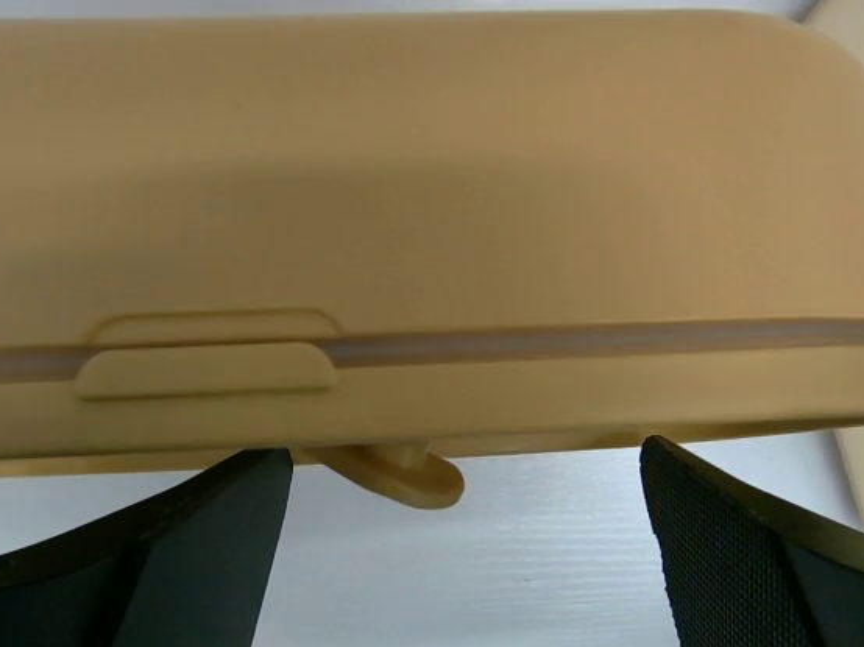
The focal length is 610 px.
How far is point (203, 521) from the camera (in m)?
0.101
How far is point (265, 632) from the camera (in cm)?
20.3
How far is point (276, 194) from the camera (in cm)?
9.0
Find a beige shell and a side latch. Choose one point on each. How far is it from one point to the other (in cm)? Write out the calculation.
Beige shell: at (417, 186), depth ~ 9.1 cm
Side latch: at (208, 353), depth ~ 8.4 cm
Difference in the image plane ~ 3.8 cm
Depth difference = 9.1 - 8.4 = 0.7 cm
Distance = sqrt(difference in the image plane**2 + depth difference**2) = sqrt(3.8**2 + 0.7**2) = 3.9 cm
